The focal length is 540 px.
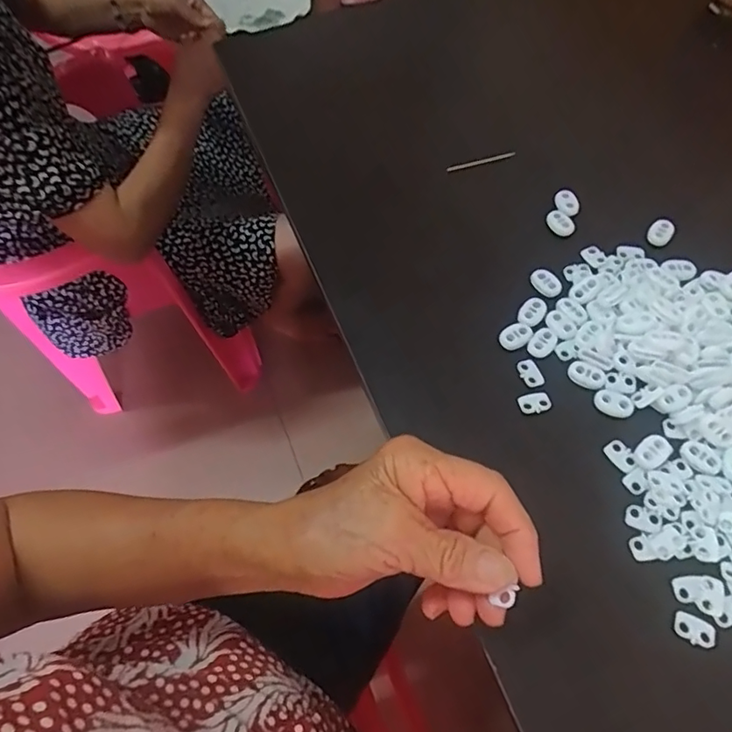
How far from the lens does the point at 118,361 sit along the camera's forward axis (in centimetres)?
119.9

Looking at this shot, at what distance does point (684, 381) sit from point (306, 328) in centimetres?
94.3

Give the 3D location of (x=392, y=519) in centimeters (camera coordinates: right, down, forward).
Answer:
(1.1, 6.6, 23.3)

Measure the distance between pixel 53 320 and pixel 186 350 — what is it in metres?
0.30

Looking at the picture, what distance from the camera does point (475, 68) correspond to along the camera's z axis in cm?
68.9

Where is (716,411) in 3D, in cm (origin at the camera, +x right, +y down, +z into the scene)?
(20.4, 2.7, 31.4)

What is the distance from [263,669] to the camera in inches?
14.08

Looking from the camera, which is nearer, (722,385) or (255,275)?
(722,385)

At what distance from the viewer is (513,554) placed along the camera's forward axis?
0.786 feet

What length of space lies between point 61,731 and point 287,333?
1020 mm

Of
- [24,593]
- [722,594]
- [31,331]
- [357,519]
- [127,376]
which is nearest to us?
[357,519]

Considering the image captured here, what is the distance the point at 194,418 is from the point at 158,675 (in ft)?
3.11

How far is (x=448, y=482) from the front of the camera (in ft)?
0.80

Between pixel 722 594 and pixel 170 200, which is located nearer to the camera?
pixel 722 594

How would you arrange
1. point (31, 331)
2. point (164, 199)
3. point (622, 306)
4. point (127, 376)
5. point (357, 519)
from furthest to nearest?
1. point (127, 376)
2. point (31, 331)
3. point (164, 199)
4. point (622, 306)
5. point (357, 519)

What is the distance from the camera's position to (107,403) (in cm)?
120.2

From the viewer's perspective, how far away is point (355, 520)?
239mm

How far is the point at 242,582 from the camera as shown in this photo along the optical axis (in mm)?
275

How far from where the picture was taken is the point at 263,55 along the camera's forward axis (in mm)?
595

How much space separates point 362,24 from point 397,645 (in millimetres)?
918

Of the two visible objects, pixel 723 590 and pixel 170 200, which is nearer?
pixel 723 590

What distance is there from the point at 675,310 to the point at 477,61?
0.49 m

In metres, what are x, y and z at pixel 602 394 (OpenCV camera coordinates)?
(0.145, 0.017, 0.332)
